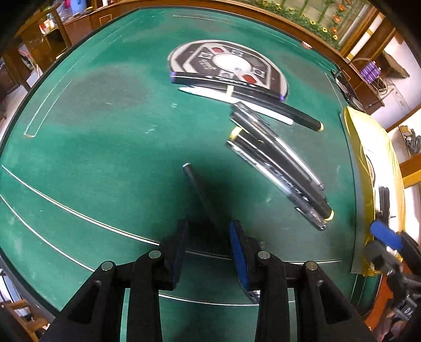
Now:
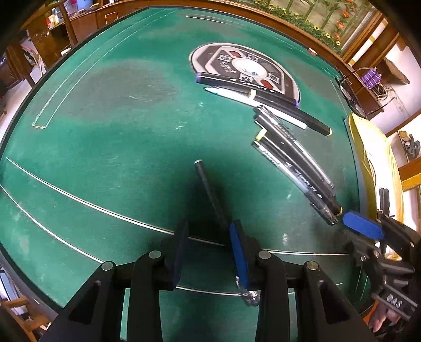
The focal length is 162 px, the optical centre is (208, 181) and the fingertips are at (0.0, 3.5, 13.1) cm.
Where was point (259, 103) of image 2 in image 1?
[237, 99]
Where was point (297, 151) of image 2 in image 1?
[279, 149]
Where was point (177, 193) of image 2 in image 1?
[152, 199]
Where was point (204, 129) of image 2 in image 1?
[175, 131]
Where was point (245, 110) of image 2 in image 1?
[221, 108]
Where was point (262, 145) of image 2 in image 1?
[236, 145]
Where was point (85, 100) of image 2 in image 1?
[69, 108]
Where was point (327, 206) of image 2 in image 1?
[315, 210]
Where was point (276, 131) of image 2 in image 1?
[254, 128]
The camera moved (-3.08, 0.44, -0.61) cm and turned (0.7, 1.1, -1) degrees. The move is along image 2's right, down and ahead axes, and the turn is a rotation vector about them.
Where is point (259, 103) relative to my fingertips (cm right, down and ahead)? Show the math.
In image 1: (237, 99)
Lens distortion: too large to triangulate
Depth ≈ 18.0 cm
Right of the camera ≈ 6.5 cm
Down from the camera ≈ -9.9 cm
From the fingertips = (right, down, depth) - fingertips = (6.5, -9.9, 18.0) - (0.0, 3.5, 13.1) = (6.5, -13.4, 4.9) cm
Between the fingers? no
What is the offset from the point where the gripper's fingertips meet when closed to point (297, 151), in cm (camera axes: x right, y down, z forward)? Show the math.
In image 1: (279, 149)
Lens distortion: too large to triangulate
Depth ≈ 16.2 cm
Right of the camera ≈ 10.3 cm
Down from the camera ≈ -3.4 cm
From the fingertips = (right, down, depth) - fingertips = (10.3, -3.4, 16.2) - (0.0, 3.5, 13.1) = (10.3, -6.9, 3.1) cm
Between the fingers? no
